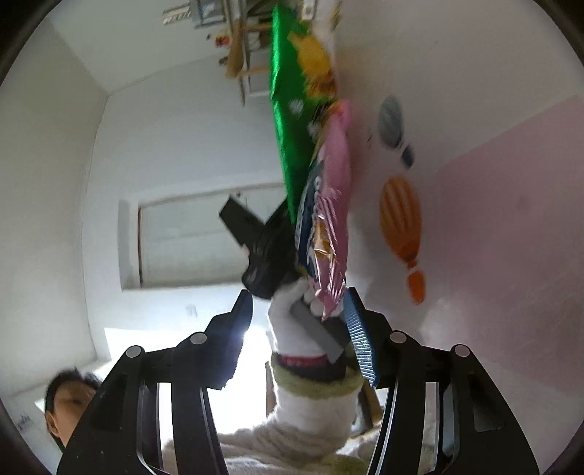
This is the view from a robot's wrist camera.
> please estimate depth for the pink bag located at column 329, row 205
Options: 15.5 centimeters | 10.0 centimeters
15.5 centimeters
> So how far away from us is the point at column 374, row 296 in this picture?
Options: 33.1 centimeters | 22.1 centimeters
22.1 centimeters
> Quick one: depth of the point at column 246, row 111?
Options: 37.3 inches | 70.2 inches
70.2 inches
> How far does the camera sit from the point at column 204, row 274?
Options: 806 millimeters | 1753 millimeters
1753 millimeters
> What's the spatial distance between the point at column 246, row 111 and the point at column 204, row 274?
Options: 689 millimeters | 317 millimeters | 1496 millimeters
1496 millimeters
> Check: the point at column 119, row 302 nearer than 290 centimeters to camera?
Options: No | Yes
Yes
